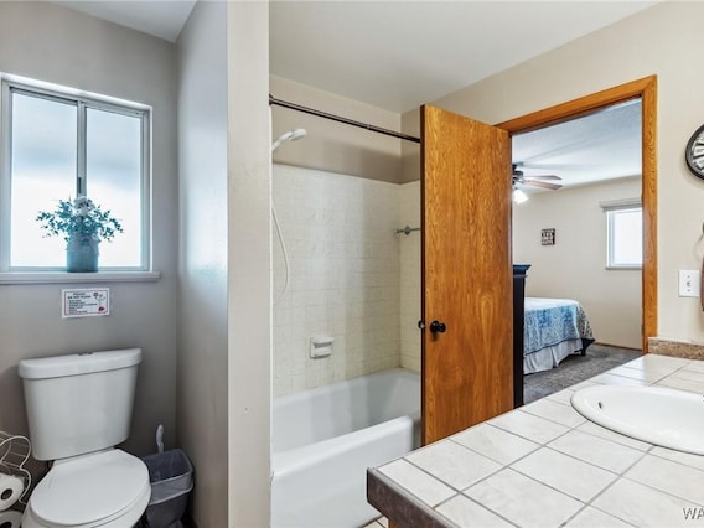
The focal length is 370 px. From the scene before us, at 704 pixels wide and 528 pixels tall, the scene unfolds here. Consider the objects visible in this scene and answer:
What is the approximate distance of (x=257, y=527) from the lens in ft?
4.73

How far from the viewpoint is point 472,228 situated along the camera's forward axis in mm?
2130

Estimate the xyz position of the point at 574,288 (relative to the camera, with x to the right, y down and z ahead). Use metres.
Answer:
(3.42, 0.37, 5.74)

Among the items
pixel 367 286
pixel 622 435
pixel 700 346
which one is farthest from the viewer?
pixel 367 286

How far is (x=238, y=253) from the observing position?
140 cm

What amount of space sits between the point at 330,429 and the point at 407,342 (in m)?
0.87

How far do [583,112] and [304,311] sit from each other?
1967 millimetres

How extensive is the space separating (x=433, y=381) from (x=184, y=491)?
4.11 ft

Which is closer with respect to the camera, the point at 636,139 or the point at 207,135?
the point at 207,135

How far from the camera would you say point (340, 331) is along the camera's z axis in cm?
264

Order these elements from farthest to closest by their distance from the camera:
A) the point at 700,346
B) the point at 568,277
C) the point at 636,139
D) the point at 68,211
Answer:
the point at 568,277
the point at 636,139
the point at 68,211
the point at 700,346

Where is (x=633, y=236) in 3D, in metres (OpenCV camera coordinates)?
(3.95, -0.39, 5.23)

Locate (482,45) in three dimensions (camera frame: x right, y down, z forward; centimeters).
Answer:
(72, -120, 205)

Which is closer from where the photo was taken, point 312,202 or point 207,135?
point 207,135

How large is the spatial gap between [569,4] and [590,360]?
173 inches

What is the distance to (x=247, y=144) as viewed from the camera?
4.67ft

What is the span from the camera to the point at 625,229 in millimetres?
5322

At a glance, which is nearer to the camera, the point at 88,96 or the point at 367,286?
the point at 88,96

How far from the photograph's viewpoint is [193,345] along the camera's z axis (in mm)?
1767

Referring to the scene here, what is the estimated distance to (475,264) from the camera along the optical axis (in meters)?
2.14

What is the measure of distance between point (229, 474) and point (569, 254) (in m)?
5.91

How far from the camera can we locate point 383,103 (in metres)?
2.81

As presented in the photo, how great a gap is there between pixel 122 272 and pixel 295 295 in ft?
3.21
